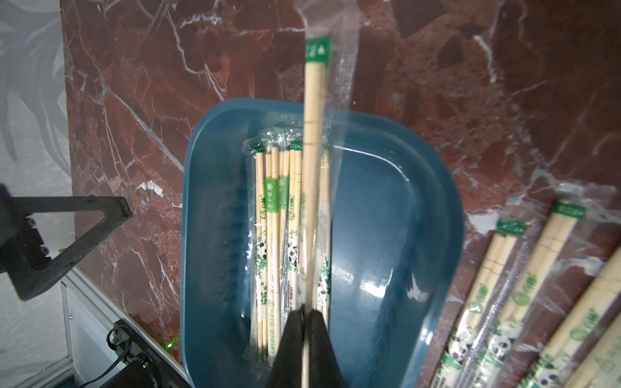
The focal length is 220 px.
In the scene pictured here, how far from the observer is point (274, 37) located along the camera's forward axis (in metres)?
0.18

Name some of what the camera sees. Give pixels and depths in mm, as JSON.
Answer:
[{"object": "storage box", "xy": [379, 207], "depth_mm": 163}]

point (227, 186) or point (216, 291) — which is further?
point (216, 291)

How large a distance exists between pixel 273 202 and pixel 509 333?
0.18m

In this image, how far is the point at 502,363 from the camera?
0.483ft

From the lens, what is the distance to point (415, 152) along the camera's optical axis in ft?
0.30

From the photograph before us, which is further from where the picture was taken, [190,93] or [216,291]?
[190,93]

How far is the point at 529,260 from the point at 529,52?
0.359ft

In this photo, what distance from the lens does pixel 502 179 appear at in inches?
5.16

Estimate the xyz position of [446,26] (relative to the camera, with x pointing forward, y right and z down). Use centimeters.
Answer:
(13.1, 8.6, -9.5)

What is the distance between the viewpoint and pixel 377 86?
15.2cm

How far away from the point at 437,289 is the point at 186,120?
0.26 meters

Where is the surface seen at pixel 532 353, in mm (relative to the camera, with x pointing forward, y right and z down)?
(139, 147, 94)

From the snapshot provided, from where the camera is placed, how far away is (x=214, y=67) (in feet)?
0.69

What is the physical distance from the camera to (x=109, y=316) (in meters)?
0.40

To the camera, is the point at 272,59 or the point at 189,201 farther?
the point at 272,59

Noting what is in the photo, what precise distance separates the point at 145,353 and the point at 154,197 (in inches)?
9.73

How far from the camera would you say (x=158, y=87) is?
24.7 cm
